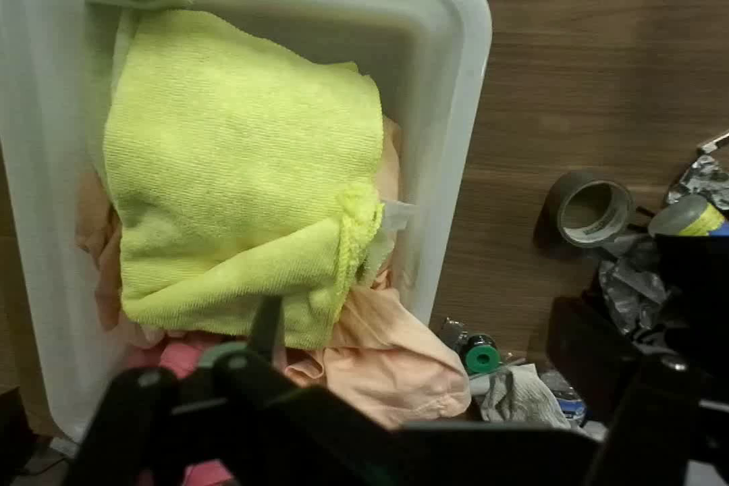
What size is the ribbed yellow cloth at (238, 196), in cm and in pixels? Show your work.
True size ≈ 19.3 cm
Endpoints: (219, 332), (262, 39)
Apparent size = √((262 - 219)² + (332 - 39)²) = 296 px
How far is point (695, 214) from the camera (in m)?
0.582
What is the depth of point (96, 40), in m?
0.322
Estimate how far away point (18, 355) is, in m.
0.489
